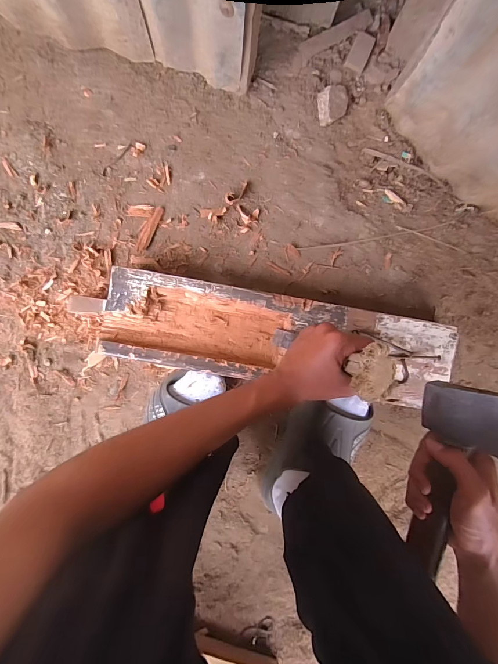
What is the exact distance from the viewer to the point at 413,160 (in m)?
0.553

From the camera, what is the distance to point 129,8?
39.9 centimetres

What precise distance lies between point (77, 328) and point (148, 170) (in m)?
0.278

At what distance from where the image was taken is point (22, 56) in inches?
18.89

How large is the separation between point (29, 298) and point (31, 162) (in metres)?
0.207

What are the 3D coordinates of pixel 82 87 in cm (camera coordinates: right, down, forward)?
(-25.3, -37.2, 49.1)

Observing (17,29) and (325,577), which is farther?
(17,29)

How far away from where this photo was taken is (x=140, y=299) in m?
0.473

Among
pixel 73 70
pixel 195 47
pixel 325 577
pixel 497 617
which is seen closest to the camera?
pixel 497 617

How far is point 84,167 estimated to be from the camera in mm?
504

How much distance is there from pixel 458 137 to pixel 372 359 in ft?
1.258

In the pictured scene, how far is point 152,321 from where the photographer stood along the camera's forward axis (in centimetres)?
49.2

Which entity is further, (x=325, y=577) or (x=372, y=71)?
(x=372, y=71)

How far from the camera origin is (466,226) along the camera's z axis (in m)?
0.566

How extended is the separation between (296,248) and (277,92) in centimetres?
24.8

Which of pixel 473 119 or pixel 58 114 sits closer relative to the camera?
pixel 473 119

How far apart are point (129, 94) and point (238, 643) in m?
0.929

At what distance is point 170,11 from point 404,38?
0.347 m

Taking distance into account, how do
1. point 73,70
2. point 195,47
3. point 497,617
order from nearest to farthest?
1. point 497,617
2. point 195,47
3. point 73,70

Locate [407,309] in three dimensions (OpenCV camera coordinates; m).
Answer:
(0.271, -0.038, 0.553)

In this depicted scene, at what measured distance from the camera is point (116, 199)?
1.686ft

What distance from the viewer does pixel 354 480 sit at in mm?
399

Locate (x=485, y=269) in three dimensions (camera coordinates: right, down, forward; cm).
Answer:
(41.7, -11.1, 57.0)
